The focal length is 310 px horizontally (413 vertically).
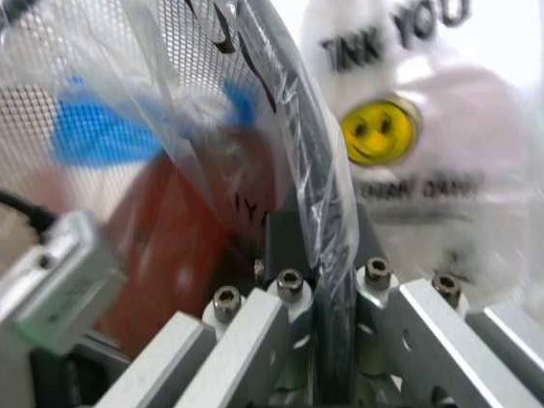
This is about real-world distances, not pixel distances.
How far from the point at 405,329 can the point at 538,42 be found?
0.29 meters

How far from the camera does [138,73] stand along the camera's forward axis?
155mm

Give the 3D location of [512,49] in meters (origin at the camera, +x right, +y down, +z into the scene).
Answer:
(0.211, -0.101, 0.265)

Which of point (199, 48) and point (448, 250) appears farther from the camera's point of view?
point (448, 250)

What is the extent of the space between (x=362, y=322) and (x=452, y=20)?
0.30 m

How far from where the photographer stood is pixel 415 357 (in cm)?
7.4

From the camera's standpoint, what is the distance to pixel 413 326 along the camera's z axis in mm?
74

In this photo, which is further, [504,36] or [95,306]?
[504,36]

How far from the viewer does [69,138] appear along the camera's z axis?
0.571 ft

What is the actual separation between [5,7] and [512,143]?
367 millimetres

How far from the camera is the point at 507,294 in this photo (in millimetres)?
301

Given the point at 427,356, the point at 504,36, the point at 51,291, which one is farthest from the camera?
the point at 504,36

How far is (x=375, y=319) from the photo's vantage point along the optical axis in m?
0.09

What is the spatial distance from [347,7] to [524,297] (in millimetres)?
310

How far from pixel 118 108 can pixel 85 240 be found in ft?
0.20

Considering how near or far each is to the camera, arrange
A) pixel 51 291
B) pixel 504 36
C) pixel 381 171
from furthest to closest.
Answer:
pixel 381 171, pixel 504 36, pixel 51 291

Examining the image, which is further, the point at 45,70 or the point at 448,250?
the point at 448,250

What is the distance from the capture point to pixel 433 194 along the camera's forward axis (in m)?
0.35

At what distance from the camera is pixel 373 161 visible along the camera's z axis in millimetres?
392

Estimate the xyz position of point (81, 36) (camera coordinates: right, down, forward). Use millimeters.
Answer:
(-88, -58, 143)

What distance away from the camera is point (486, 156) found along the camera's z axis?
29.8 cm

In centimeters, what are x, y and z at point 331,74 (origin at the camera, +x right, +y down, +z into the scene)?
(6.7, -10.9, 34.8)

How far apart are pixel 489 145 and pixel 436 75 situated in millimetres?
74
